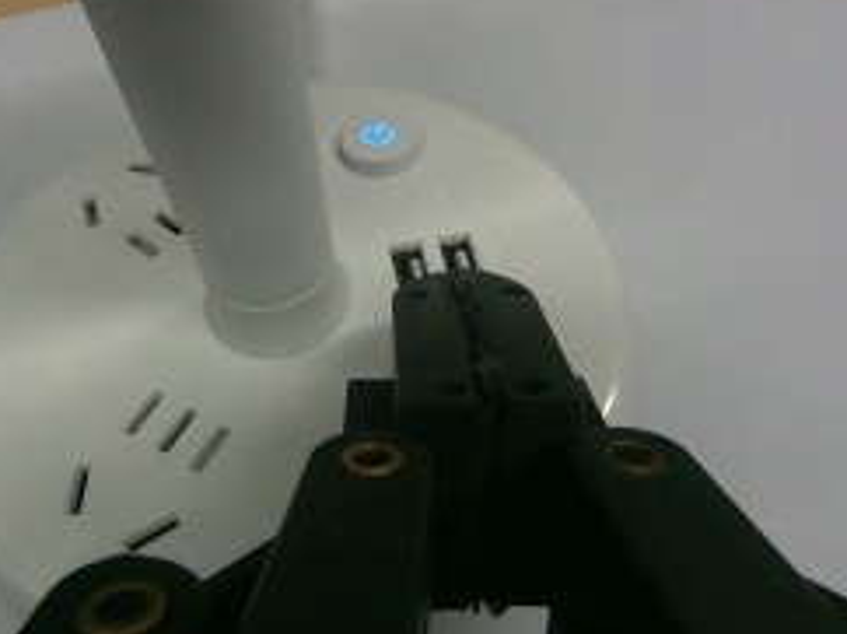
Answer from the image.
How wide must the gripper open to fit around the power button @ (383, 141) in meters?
0.015 m

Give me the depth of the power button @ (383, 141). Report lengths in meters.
0.145 m

